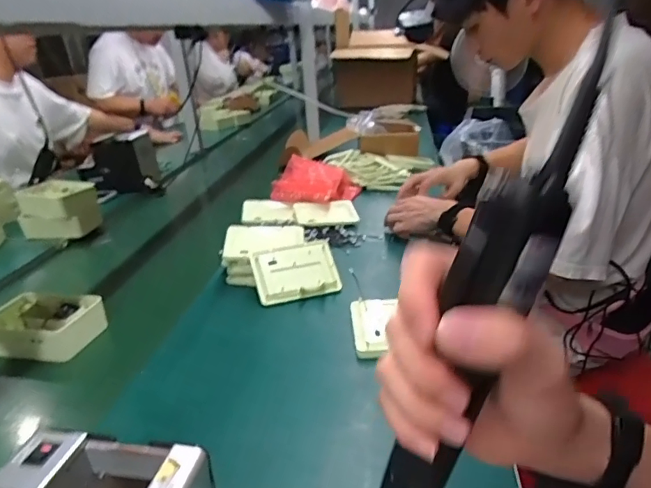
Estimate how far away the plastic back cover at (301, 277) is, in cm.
81.5
